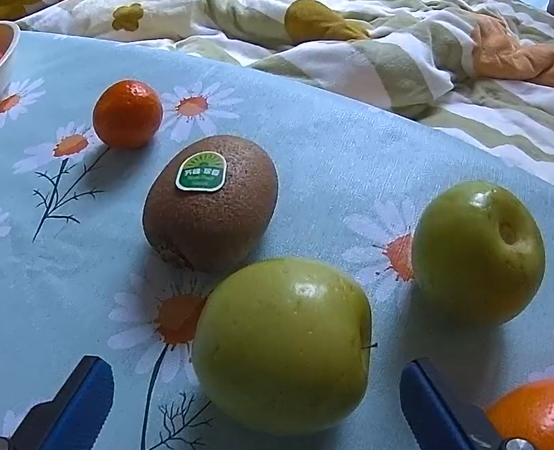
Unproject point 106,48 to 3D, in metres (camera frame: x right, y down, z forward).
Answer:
(-0.133, -0.144, 0.286)

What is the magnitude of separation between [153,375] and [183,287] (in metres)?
0.038

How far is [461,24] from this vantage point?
22.85 inches

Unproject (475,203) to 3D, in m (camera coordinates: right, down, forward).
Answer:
(0.068, -0.008, 0.129)

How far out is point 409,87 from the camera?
19.55 inches

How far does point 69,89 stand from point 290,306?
9.55 inches

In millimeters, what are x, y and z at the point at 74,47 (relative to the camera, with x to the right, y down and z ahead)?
(-167, -153, 293)

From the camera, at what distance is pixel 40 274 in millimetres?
164

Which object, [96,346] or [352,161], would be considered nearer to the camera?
[96,346]

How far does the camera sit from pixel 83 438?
3.18 inches

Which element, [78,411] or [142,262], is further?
[142,262]

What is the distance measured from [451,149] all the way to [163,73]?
188 mm

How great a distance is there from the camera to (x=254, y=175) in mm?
156

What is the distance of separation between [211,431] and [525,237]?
12.8 cm

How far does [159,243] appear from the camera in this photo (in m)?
0.150

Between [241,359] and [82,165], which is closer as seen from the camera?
[241,359]

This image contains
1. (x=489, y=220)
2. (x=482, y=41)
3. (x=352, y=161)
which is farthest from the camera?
(x=482, y=41)

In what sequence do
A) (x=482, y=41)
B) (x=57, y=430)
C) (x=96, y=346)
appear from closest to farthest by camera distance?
(x=57, y=430), (x=96, y=346), (x=482, y=41)

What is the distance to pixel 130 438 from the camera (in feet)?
0.409

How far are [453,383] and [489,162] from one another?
0.425 ft

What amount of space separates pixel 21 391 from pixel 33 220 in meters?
0.090

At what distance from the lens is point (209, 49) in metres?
0.590

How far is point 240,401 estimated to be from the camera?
0.103 metres
